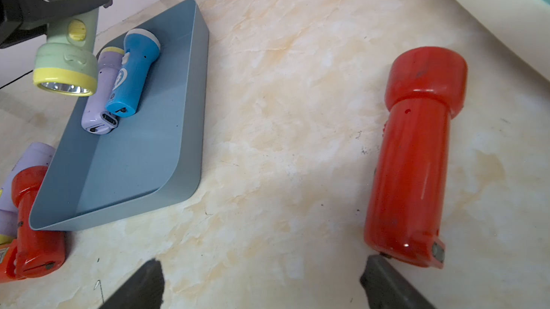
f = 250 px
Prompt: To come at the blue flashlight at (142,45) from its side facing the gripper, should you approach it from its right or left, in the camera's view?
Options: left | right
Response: right

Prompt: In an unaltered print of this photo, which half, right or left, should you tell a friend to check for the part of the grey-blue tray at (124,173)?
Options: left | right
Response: left

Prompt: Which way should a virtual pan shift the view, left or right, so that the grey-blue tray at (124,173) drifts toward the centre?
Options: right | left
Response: left

